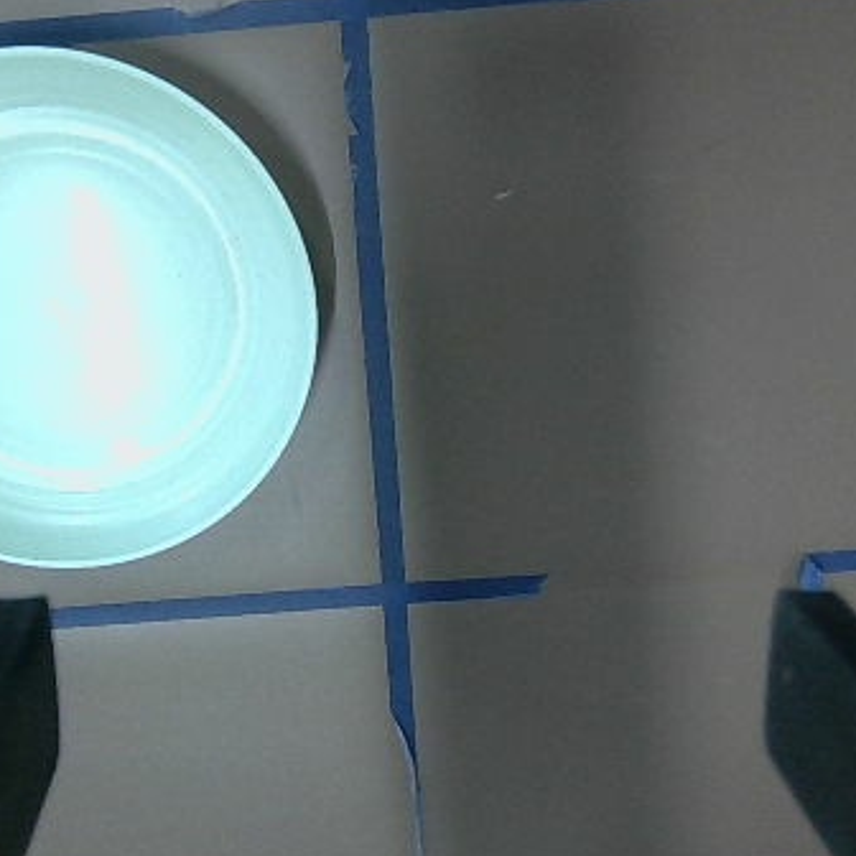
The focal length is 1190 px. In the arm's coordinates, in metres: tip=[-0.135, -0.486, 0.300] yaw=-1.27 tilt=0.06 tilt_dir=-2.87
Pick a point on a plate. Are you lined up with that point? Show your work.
Plate: pixel (44, 286)
Spot straight below the gripper: (372, 224)
Offset right in the picture: about -0.125 m
Offset up in the picture: about -0.021 m
Picture right, in the arm's axes = (cos(yaw), sin(yaw)) = (cos(-1.27), sin(-1.27)) = (0.296, -0.955)
Picture up, in the arm's axes = (-sin(yaw), cos(yaw)) = (0.955, 0.296)
Move = offset right * picture right + offset up * picture up = -0.125 * (0.296, -0.955) + (-0.021) * (0.955, 0.296) = (-0.057, 0.113) m
Target = tip + move = (-0.135, -0.486) + (-0.057, 0.113) = (-0.192, -0.373) m
Distance to move = sqrt((-0.057)^2 + 0.113^2) = 0.127 m
Lined up (within 0.02 m)? 0.127 >= 0.02, so no
